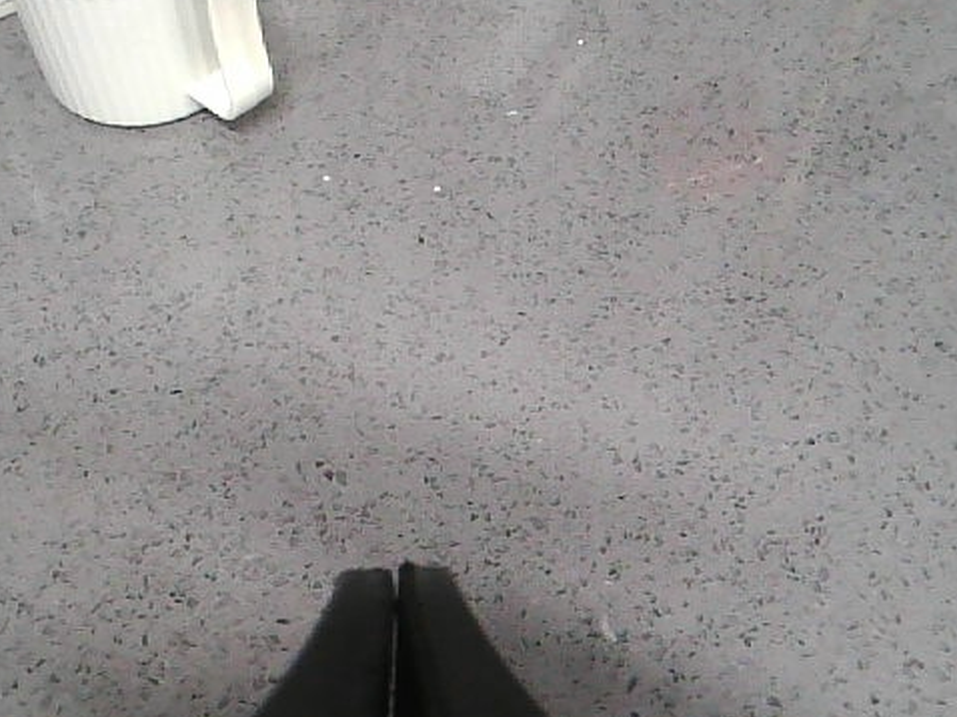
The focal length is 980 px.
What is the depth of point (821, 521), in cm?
26.0
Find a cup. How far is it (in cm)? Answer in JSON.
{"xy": [143, 35], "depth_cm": 33.2}
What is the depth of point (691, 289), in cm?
30.7
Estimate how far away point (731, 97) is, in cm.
35.6
